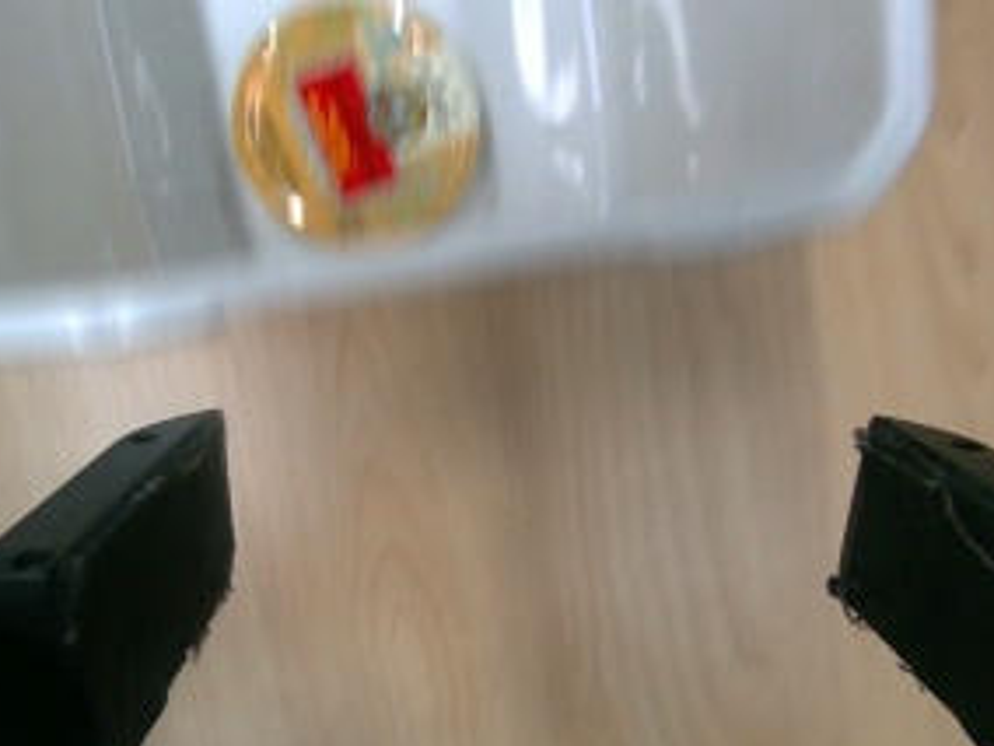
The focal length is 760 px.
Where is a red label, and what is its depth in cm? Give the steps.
Position in the image: (355, 152)
Edges: (323, 71), (369, 188)
Apparent span = sqrt((369 - 323)**2 + (188 - 71)**2) = 126 px
Physical span ~ 3.7 cm
Depth = focal length * physical span / apparent span = 760 * 3.7 / 126 = 22.3 cm
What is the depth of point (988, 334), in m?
0.279
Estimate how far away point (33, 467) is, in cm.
23.9
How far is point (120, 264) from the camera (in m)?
0.236
